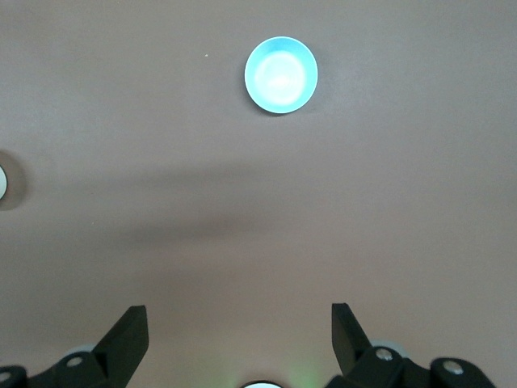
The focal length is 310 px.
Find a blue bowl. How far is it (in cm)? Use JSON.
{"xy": [280, 72], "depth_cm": 55.2}
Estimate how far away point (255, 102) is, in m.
0.544
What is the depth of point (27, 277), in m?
0.643
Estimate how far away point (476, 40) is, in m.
0.533
